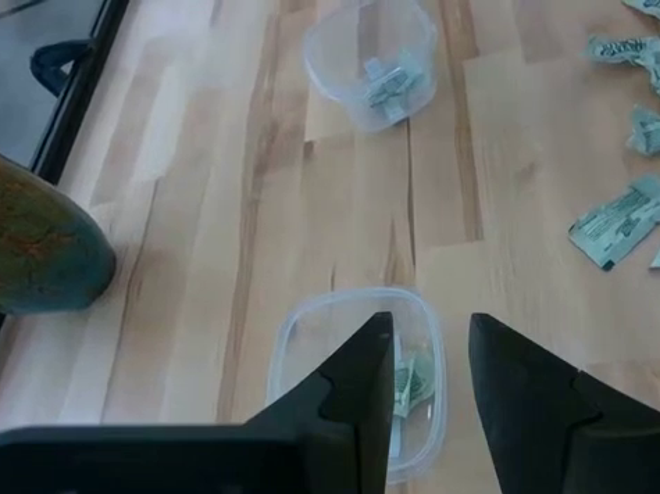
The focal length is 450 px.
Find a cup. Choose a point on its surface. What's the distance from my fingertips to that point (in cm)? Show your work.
Where the fingertips would meet: pixel (433, 332), depth ≈ 11.0 cm
Cup: pixel (28, 251), depth ≈ 28.2 cm
Forward = object depth - fingertip depth = 28.2 - 11.0 = 17.2 cm
Right of the fingertips ≈ -24.0 cm
Down from the fingertips ≈ -2.1 cm
Total distance = √(forward² + right² + down²) = √(17.2² + (-24.0)² + (-2.1)²) = 29.6 cm
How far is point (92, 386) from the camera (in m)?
0.31
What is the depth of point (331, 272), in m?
0.29
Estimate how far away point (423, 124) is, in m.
0.33
